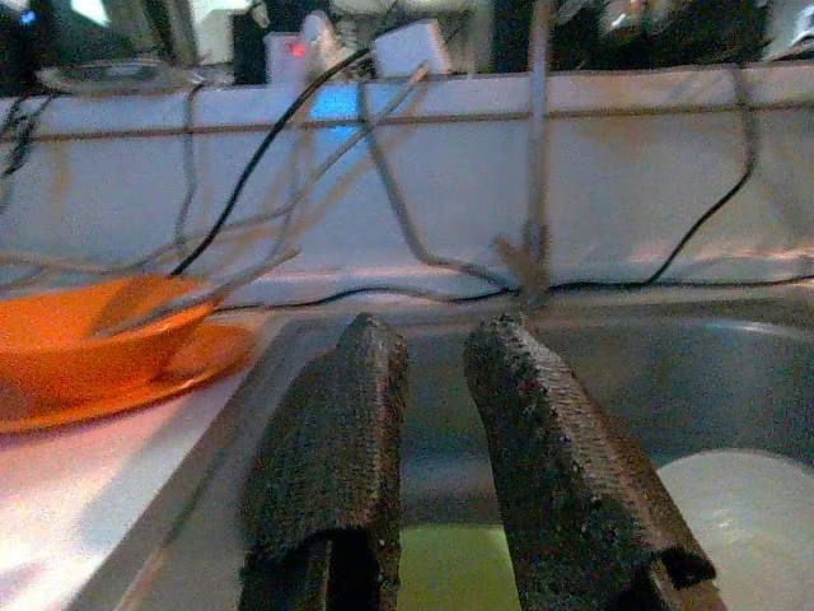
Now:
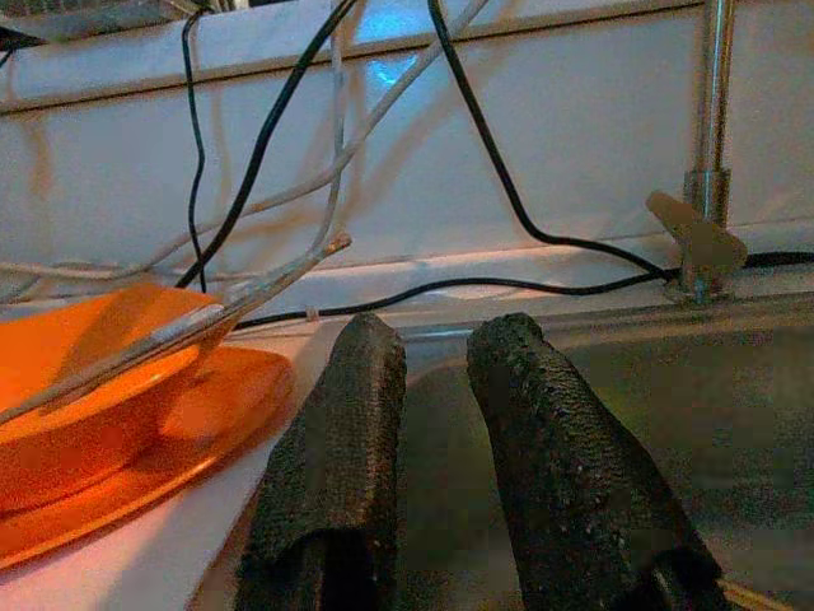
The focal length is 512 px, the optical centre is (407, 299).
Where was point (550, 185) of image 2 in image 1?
[439, 225]
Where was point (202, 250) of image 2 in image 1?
[187, 253]
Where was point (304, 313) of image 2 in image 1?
[257, 306]
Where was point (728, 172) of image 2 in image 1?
[547, 226]
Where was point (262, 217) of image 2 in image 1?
[233, 233]
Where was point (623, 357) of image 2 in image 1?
hidden
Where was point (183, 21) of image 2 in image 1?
[186, 92]
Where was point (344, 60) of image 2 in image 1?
[300, 129]
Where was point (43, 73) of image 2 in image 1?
[73, 115]
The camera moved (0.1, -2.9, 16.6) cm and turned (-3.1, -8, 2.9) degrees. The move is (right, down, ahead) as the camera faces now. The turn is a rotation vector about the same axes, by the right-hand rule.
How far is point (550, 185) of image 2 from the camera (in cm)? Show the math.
Match in image 1: (439, 225)
Lens distortion: small
Corrected for the turn = (439, 225) rotated by (3.1, 8, -2.9) degrees = (508, 191)
Disparity in x = 508 - 550 = -42 px
Pixels from centre = 508 - 407 = 101 px
Depth = (focal length * move right - pixels from centre * move ahead) / disparity = (512 * 0.1 - 101 * 16.6) / (-42) = (51.2 - 1676.6) / (-42) = -1625.4 / (-42) = 38.7 cm
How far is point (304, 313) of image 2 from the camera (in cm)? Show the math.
Match in image 1: (257, 306)
Lens distortion: small
Corrected for the turn = (257, 306) rotated by (3.1, 8, -2.9) degrees = (332, 284)
Disparity in y = 284 - 313 = -29 px
Pixels from centre = 284 - 299 = -15 px
Depth = (focal length * move down - pixels from centre * move ahead) / disparity = (512 * (-2.9) - (-15) * 16.6) / (-29) = (-1484.8 - (-249)) / (-29) = -1235.8 / (-29) = 42.6 cm
